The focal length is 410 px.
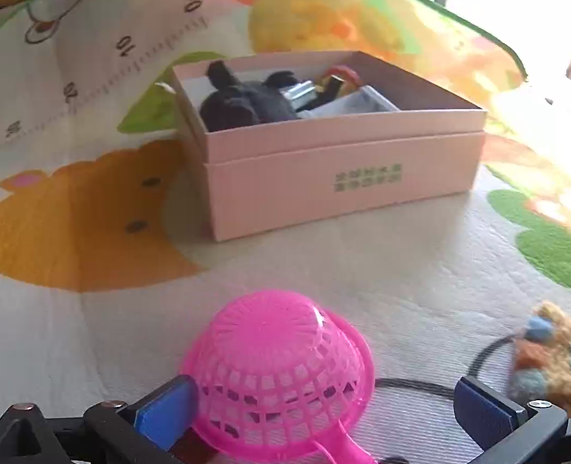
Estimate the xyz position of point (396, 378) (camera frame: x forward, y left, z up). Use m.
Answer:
(0.164, -0.047, -0.063)

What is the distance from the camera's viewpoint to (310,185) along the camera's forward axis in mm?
241

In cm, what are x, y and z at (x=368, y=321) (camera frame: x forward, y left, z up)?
(19.2, -4.0, -4.3)

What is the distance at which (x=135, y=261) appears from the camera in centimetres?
23.1

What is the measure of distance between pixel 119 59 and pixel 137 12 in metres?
0.074

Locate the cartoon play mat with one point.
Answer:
[49,247]

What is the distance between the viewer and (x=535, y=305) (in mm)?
197

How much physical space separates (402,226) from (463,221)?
4.8 cm

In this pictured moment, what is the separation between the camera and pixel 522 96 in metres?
0.430

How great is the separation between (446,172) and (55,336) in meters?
0.269

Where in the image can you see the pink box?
(338, 161)

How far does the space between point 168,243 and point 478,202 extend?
8.73 inches

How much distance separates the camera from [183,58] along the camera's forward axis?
0.469 m

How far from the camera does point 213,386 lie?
0.403ft

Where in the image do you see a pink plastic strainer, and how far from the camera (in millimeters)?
(281, 373), 118 millimeters

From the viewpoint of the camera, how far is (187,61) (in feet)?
1.538

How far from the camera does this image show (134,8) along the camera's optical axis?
0.478 m

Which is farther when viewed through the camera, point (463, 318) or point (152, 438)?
point (463, 318)

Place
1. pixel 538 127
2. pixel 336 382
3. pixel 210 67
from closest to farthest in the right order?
pixel 336 382 → pixel 210 67 → pixel 538 127

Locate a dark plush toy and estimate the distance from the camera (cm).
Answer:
(241, 103), 22.2 cm

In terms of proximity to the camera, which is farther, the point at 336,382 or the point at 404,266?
the point at 404,266
